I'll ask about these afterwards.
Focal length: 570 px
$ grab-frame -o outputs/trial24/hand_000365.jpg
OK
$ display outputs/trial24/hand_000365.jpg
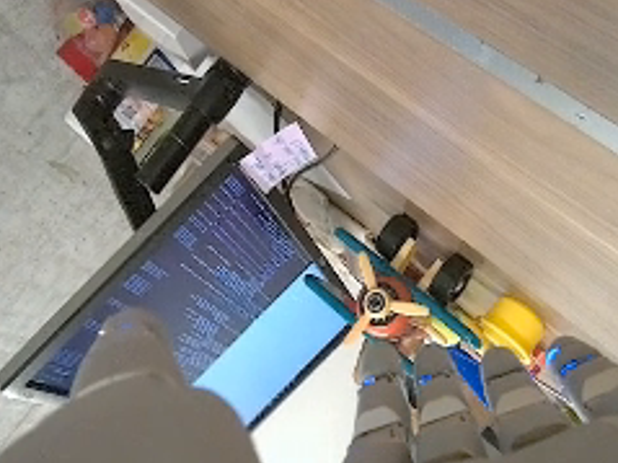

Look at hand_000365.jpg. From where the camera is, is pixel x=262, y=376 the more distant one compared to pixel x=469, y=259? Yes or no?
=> yes
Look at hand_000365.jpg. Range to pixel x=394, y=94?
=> 41.1 centimeters
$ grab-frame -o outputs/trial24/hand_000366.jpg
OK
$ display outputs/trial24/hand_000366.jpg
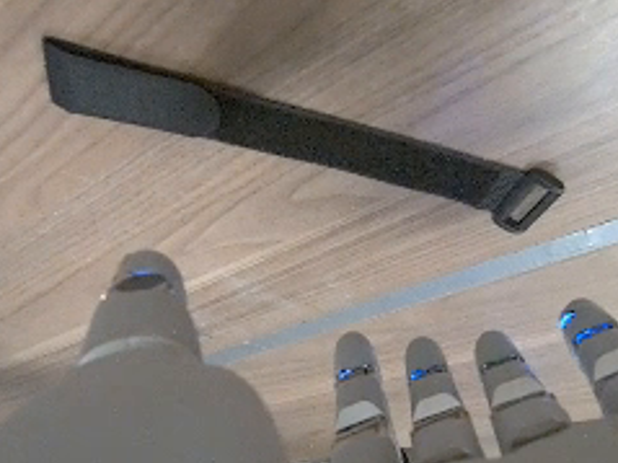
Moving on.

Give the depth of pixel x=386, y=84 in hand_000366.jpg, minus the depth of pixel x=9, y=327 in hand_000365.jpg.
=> -128.2 centimeters
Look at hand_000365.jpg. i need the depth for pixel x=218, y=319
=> 79.6 centimeters
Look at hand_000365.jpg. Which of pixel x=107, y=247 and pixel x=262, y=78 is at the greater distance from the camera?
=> pixel x=107, y=247
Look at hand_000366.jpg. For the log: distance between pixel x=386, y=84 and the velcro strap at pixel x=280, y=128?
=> 4.2 centimeters
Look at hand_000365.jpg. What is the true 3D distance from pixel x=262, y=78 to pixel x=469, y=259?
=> 32.4 centimeters
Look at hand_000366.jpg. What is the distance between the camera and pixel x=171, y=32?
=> 19.7 centimeters
